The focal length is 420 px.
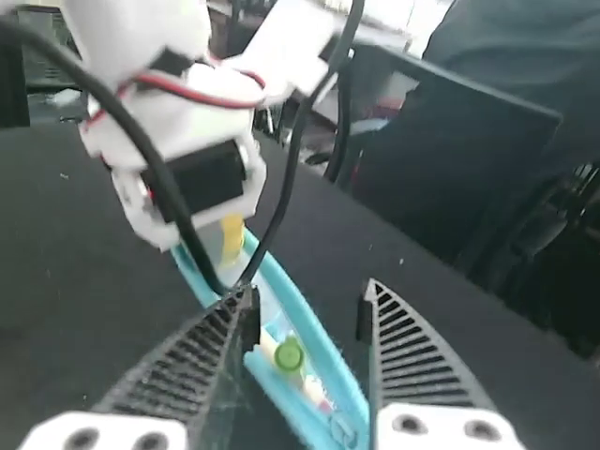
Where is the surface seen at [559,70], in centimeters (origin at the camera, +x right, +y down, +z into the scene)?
(39.9, -22.8, 64.1)

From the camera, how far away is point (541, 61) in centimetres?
65.6

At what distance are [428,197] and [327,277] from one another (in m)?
0.415

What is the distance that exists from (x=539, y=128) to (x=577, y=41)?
5.35 inches

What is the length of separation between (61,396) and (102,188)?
0.261 metres

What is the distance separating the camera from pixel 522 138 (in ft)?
2.136

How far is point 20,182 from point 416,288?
0.452 metres

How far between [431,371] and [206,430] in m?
0.048

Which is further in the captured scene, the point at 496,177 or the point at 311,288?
the point at 496,177

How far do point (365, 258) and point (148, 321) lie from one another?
24.1 cm

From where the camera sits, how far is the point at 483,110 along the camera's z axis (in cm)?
67.7

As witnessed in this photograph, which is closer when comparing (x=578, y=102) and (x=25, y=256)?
(x=25, y=256)

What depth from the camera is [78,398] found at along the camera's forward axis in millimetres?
297

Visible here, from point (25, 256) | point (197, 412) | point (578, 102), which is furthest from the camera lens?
point (578, 102)

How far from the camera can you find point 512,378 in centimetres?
38.2

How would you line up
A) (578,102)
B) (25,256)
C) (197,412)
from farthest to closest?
(578,102), (25,256), (197,412)

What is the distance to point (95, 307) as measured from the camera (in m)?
0.360

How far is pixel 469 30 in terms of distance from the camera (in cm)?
71.9

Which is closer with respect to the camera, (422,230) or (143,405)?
(143,405)

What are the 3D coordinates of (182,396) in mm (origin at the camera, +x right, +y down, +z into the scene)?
(-22, 34, 84)

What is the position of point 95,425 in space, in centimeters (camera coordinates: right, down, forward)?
(-3.4, 3.5, 7.3)

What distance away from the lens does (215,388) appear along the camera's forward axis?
0.087 metres

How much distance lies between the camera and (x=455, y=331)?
416 mm
